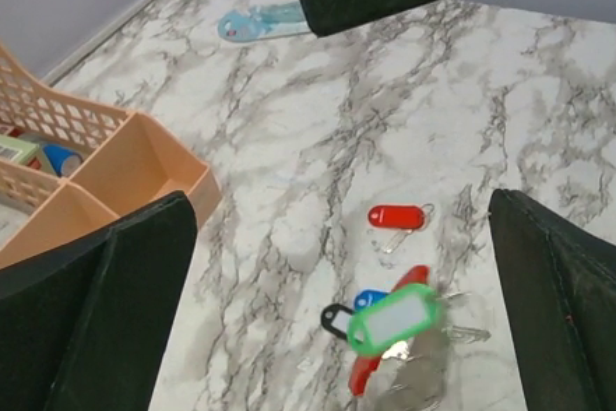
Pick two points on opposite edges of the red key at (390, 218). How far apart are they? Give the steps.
Actual size ≈ 4.9 cm
Edges: (369, 218), (426, 218)
Size in pixels = 426 - 369 = 57 px
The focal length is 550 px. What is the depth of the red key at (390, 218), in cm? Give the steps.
Distance from the camera = focal length × actual size / size in pixels = 550 × 4.9 / 57 = 47.3 cm
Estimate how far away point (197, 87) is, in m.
0.62
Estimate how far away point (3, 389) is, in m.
0.07
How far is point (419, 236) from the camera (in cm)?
45.8
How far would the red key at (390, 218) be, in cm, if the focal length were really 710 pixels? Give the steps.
Distance from the camera = focal length × actual size / size in pixels = 710 × 4.9 / 57 = 61.0 cm
